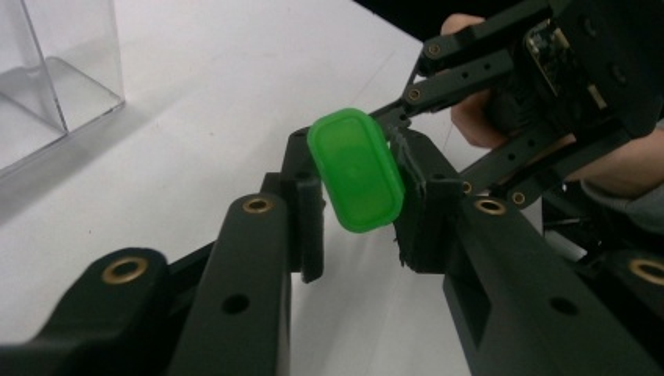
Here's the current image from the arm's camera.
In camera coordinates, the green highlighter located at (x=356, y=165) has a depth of 8.6 centimetres.
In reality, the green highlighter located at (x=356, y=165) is 1.8 centimetres wide.
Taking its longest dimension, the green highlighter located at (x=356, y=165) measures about 3.0 centimetres.
